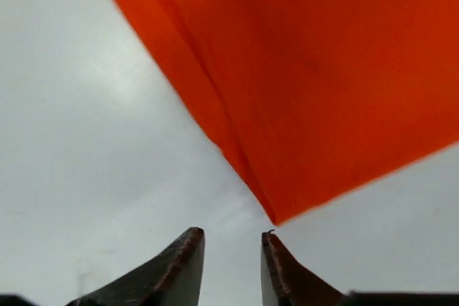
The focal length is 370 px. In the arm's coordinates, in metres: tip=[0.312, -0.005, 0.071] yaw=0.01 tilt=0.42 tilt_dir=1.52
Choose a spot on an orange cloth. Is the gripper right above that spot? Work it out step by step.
Orange cloth: pixel (327, 78)
Where the gripper would land: (231, 184)
Offset right in the image: about 0.045 m
Offset up in the image: about 0.057 m
Image right, in the arm's axes = (cos(yaw), sin(yaw)) = (cos(0.01), sin(0.01)) = (1.000, 0.010)
Image up, in the arm's axes = (-sin(yaw), cos(yaw)) = (-0.010, 1.000)
Move = offset right * image right + offset up * image up = 0.045 * (1.000, 0.010) + 0.057 * (-0.010, 1.000) = (0.044, 0.057) m
New position = tip + move = (0.312, -0.005) + (0.044, 0.057) = (0.356, 0.052) m
Distance to move = sqrt(0.044^2 + 0.057^2) = 0.072 m
Lined up (within 0.02 m)? 0.072 >= 0.02, so no
